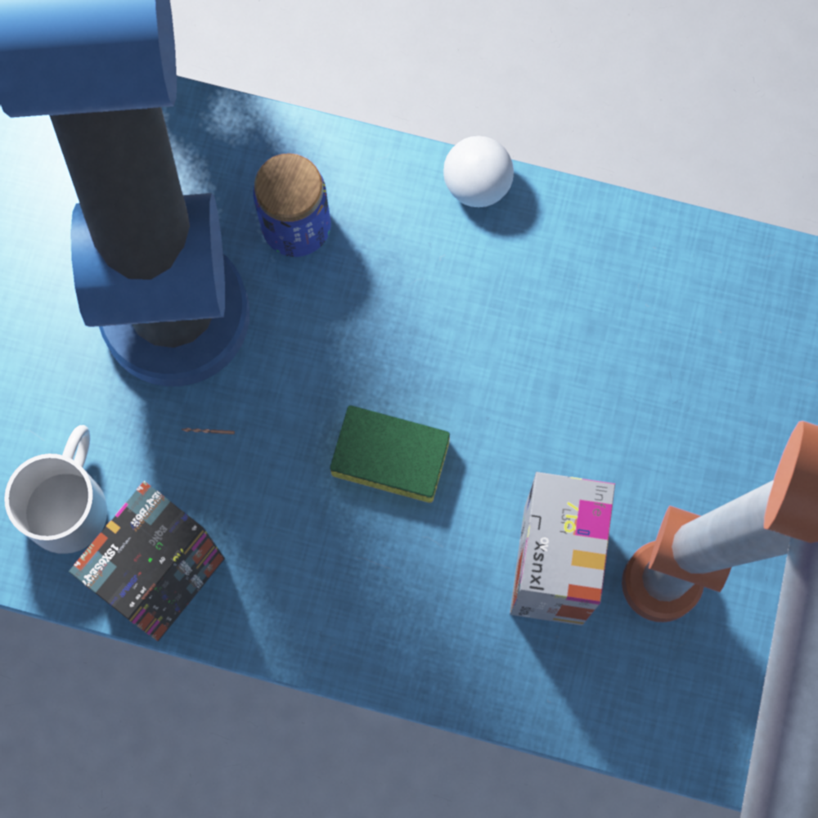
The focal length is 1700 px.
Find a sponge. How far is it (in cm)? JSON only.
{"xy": [389, 453], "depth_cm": 154.9}
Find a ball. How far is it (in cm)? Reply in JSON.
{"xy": [478, 171], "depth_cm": 158.0}
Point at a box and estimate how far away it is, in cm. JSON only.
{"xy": [563, 549], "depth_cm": 139.6}
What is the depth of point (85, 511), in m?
1.493
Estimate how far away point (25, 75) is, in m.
1.152
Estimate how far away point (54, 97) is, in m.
1.169
